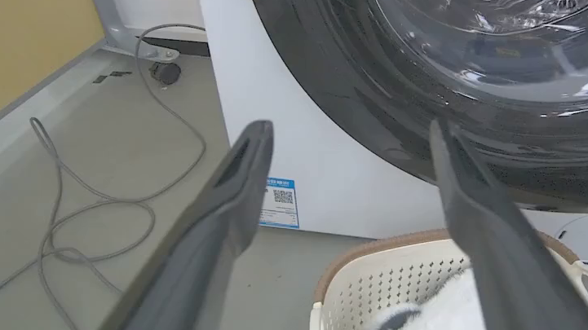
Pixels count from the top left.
So how far away from us is the surface at column 537, row 99 in this picture? Use a full sentence. Answer: The surface at column 537, row 99 appears at a camera distance of 14.6 in.
How far would I have to move to get from the surface at column 65, row 231 to the surface at column 377, row 322 in a straight line? Reply in plain English. Answer: Straight-line distance, the surface at column 65, row 231 to the surface at column 377, row 322: 20.8 in.
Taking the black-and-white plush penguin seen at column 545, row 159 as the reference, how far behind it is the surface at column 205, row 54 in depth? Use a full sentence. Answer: I can't find the black-and-white plush penguin in this picture.
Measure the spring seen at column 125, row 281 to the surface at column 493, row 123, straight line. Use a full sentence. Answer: I'd need a view that shows the spring, and this one doesn't.
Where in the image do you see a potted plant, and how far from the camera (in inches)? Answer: The camera can't see the potted plant from here.
